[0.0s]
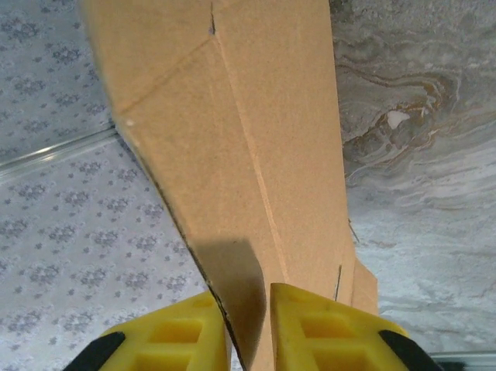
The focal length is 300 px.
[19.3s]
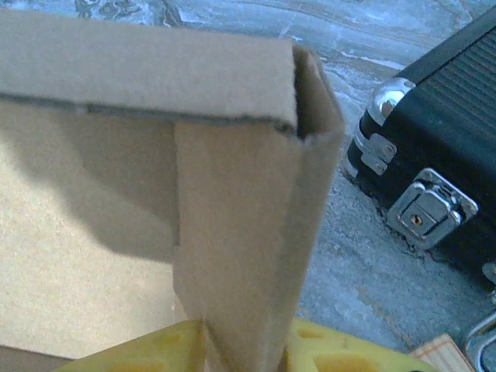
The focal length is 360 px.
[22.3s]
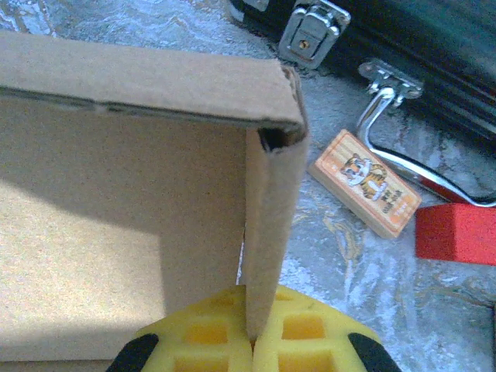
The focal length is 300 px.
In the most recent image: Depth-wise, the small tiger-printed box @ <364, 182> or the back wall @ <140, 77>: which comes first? the back wall
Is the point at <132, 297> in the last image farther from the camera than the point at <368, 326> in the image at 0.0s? yes
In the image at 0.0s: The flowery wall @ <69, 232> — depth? 64.7 cm
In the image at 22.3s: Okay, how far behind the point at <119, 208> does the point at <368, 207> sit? 6.6 cm
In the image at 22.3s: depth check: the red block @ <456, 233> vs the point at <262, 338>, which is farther the red block @ <456, 233>
